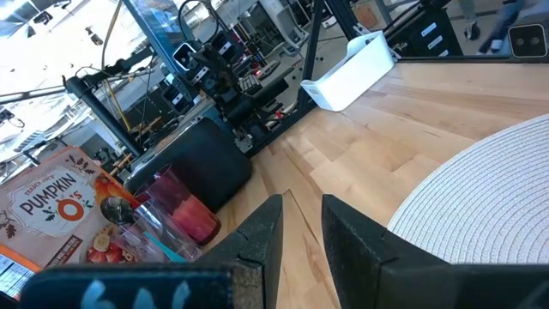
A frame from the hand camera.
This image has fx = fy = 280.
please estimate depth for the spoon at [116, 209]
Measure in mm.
489 millimeters

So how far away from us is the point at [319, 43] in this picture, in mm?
759 millimeters

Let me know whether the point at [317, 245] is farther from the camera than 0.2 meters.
yes

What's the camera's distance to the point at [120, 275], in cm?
3.5 centimeters

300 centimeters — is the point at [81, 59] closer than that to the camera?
no

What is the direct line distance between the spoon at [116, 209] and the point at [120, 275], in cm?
53.2 centimeters

